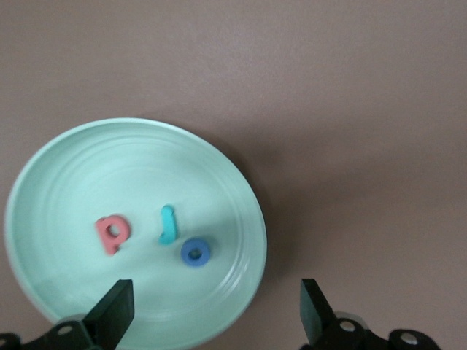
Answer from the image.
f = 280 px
How far is the green plate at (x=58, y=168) from where the fingertips are? No need to be exact. -> Roughly 149 mm.
